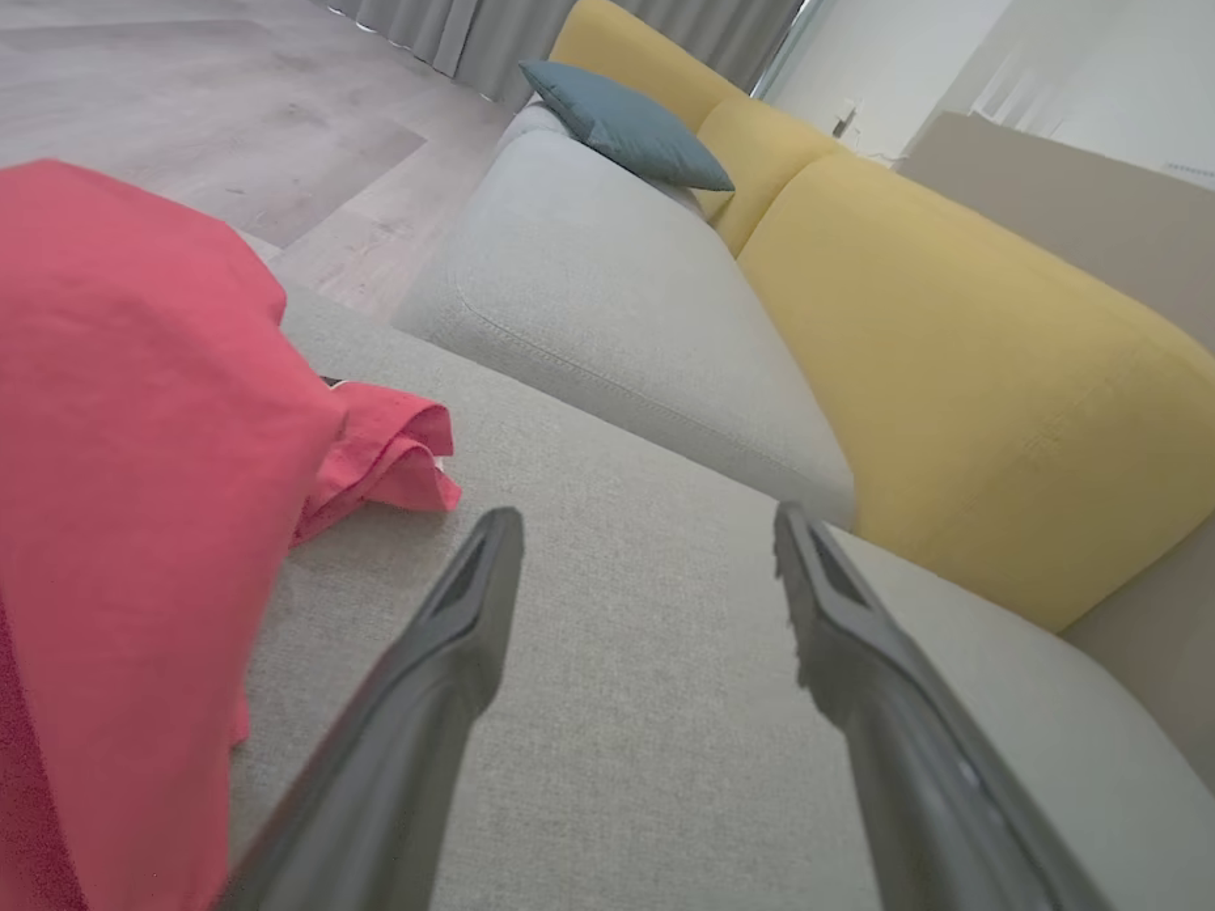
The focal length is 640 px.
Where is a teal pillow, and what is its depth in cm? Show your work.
Position in the image: (618, 122)
Endpoints: (520, 64), (734, 189)
Size in pixels = sqrt((734 - 520)^2 + (189 - 64)^2) = 248 px
Real size: about 65.9 cm
Distance from the camera = focal length * real size / size in pixels = 640 * 65.9 / 248 = 170.1 cm
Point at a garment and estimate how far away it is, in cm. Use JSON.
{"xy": [83, 439], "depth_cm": 12.3}
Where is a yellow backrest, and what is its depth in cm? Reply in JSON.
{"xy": [1042, 426], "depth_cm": 67.2}
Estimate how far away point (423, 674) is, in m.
0.07
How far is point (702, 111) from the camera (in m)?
2.56
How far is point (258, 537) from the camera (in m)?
0.14
